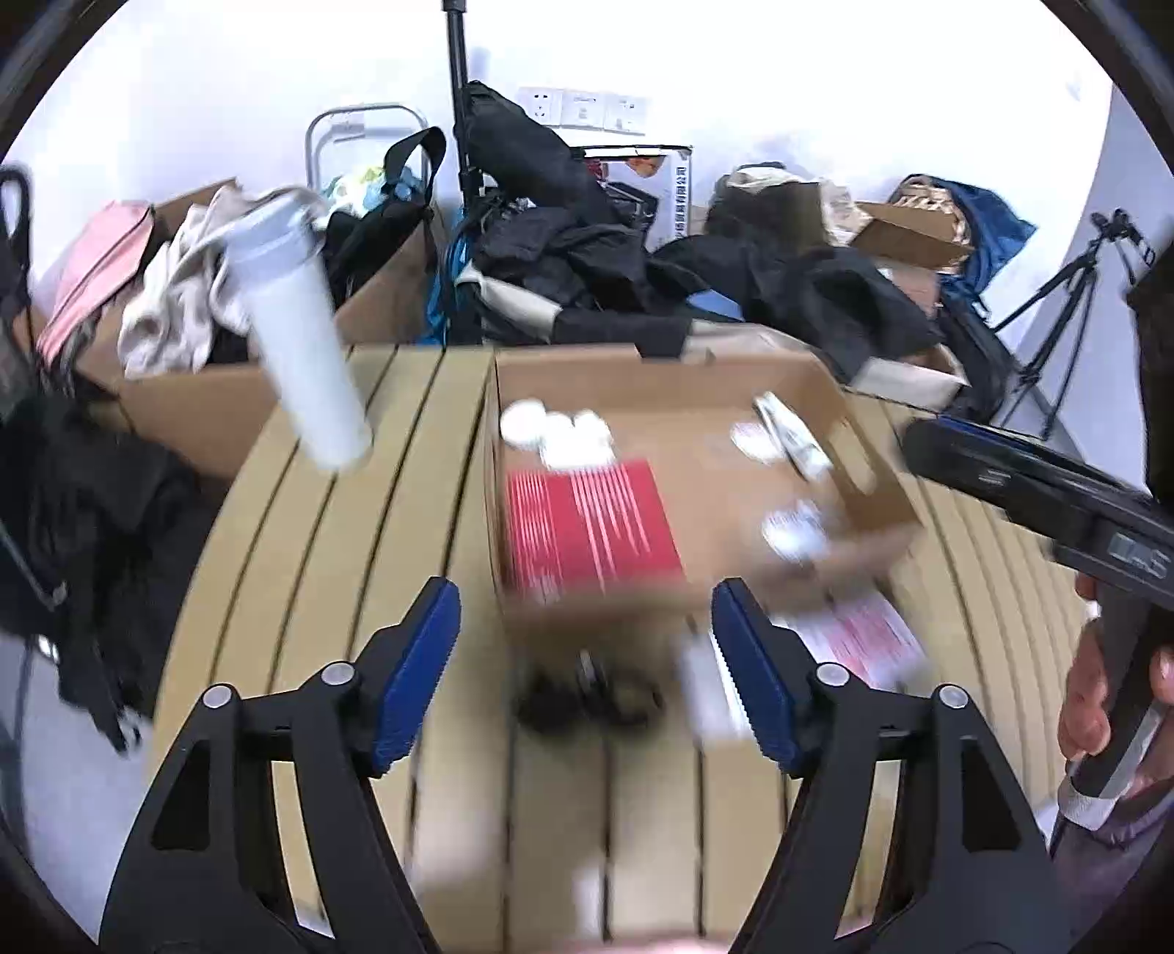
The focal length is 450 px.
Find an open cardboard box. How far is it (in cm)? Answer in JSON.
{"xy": [872, 505], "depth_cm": 33.6}
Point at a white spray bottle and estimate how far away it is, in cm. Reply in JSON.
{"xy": [789, 434], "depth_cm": 39.4}
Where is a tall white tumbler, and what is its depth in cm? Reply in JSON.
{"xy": [301, 344], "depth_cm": 25.9}
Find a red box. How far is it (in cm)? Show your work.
Pixel: (587, 525)
Edges: (509, 533), (667, 517)
Size in pixels = sqrt((667 - 509)^2 + (533 - 517)^2) = 159 px
Real size ≈ 10.8 cm
Distance = focal length * real size / size in pixels = 450 * 10.8 / 159 = 30.6 cm
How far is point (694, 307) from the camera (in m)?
0.644
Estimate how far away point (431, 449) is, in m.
0.381
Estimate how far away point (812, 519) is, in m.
0.358
